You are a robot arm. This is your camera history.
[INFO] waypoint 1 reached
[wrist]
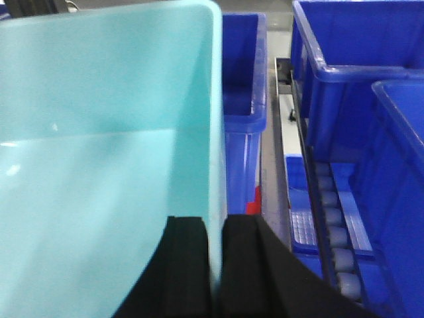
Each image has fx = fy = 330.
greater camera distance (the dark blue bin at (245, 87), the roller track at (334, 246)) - the dark blue bin
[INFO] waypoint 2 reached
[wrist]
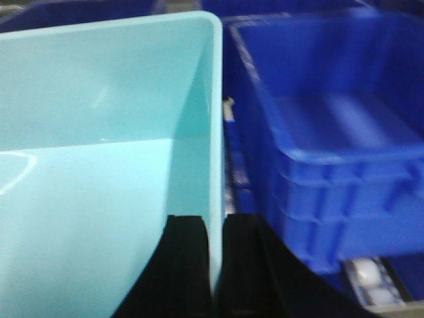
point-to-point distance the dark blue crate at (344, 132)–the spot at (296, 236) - 30.7 centimetres
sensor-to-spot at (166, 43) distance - 20.3 centimetres
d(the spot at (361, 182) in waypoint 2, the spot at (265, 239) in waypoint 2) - 21.7 centimetres
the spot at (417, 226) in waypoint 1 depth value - 31.7 centimetres
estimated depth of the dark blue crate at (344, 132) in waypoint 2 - 58.0 centimetres
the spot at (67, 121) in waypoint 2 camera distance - 21.3 centimetres
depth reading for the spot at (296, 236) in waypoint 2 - 33.8 centimetres
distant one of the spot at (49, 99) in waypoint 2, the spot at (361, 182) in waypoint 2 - the spot at (361, 182) in waypoint 2
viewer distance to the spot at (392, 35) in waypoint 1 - 76.1 centimetres
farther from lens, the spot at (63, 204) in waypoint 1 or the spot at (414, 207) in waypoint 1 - the spot at (414, 207) in waypoint 1
